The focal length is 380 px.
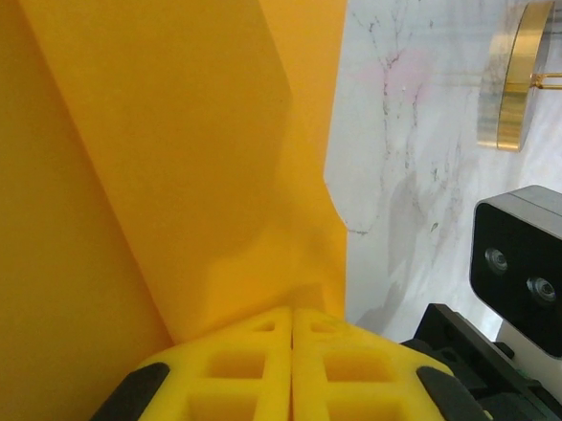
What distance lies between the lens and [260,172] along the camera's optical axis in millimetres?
81

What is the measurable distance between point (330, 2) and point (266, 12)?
1.04 inches

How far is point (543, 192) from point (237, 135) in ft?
0.360

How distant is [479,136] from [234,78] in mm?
290

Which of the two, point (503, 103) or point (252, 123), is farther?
point (503, 103)

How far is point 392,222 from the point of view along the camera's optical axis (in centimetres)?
16.9

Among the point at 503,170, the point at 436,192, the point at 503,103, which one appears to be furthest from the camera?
the point at 503,170

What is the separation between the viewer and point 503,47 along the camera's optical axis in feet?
1.001

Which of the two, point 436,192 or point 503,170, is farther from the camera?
point 503,170

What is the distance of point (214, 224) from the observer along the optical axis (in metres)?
0.074

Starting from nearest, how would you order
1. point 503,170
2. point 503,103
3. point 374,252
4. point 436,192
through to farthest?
1. point 374,252
2. point 436,192
3. point 503,103
4. point 503,170

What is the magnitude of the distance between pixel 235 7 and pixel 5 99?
0.133 feet

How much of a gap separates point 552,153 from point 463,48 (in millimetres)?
525

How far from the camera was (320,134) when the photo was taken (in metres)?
0.103

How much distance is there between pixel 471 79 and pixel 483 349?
17.2 cm

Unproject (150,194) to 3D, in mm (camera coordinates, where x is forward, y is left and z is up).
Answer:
(63, 22, 3)

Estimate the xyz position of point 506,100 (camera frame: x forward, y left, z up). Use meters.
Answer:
(0.355, -0.219, 0.106)

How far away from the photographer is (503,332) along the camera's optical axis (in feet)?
0.498

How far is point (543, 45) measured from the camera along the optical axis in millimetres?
360

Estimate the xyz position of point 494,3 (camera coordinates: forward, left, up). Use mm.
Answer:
(244, -142, 138)

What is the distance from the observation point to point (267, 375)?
61mm

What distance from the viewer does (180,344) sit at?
0.071 metres

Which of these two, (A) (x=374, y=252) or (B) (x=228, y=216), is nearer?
(B) (x=228, y=216)
